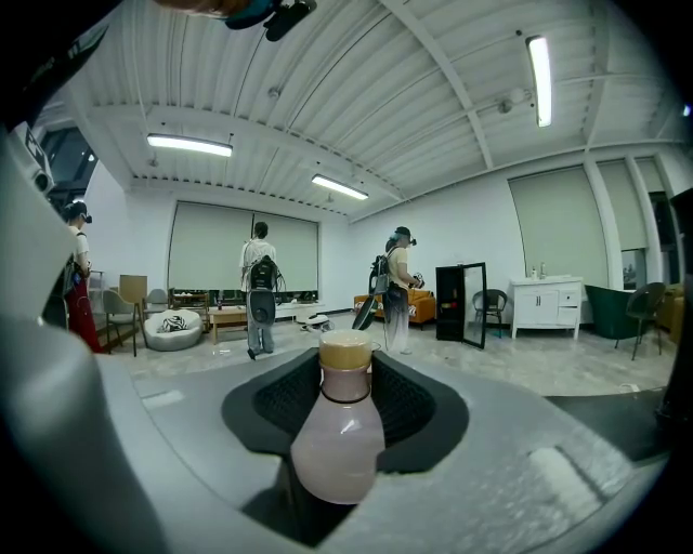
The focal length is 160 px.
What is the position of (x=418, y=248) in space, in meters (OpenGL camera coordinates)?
(1.492, 0.479, -3.240)

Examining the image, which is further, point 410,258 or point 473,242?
point 410,258

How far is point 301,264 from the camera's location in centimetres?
410.3

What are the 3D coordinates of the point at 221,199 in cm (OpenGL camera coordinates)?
(-261.9, 149.8, -277.3)

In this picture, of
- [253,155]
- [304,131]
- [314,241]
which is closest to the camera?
[304,131]

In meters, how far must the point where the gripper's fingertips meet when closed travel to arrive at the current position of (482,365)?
1.941

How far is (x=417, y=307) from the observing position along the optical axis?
2577mm

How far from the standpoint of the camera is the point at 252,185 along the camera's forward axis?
2.853 metres

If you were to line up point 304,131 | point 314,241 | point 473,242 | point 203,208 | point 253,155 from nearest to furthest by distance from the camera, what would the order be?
1. point 304,131
2. point 253,155
3. point 473,242
4. point 203,208
5. point 314,241

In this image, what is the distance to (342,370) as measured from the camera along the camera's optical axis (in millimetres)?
87

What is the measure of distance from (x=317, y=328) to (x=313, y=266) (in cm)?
186.9

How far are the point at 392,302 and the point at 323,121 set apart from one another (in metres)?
2.268

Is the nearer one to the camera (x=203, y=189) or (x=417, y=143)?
(x=417, y=143)

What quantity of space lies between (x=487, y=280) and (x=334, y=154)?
3165 mm

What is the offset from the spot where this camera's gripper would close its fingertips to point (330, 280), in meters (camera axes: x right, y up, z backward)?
(-0.434, -0.208, -4.349)

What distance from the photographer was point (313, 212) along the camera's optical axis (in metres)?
4.136

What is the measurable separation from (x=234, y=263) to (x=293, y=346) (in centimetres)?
231.9

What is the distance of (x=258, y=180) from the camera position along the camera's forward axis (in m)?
2.701

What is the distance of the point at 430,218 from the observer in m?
3.024

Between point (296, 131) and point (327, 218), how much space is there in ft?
8.917

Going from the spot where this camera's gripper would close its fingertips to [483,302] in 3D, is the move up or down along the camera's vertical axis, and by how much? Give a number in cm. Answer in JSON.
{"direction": "down", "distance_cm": 30.2}

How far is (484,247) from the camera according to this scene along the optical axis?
2245 millimetres

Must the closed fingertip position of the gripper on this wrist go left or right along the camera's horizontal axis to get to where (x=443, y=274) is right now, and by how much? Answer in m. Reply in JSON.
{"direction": "right", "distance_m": 1.381}

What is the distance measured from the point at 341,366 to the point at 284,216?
425.7cm

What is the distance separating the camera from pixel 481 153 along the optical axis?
1.823 m

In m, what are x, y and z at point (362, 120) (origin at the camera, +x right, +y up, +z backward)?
(0.188, 1.854, -1.590)

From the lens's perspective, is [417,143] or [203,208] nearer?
[417,143]
